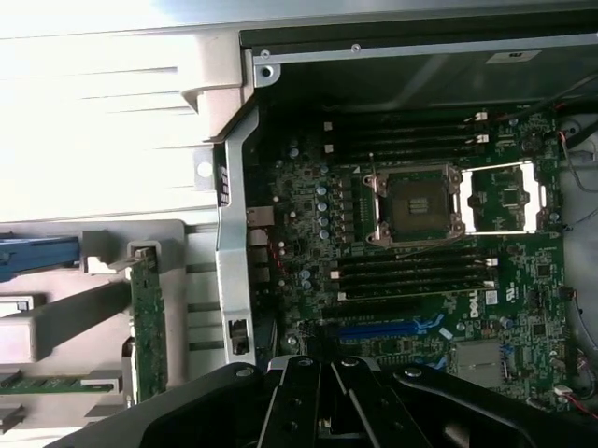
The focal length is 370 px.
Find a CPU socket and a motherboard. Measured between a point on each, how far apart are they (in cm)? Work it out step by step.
CPU socket: pixel (416, 198), depth: about 35.1 cm
Motherboard: pixel (405, 238), depth: about 35.2 cm
Difference across the image: about 4.0 cm
Depth difference = 35.2 - 35.1 = 0.1 cm
Total distance = sqrt(difference across the image^2 + depth difference^2) = sqrt(4.0^2 + 0.1^2) = 4.0 cm
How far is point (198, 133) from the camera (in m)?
0.366
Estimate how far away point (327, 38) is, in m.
0.199
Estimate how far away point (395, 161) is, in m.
0.350
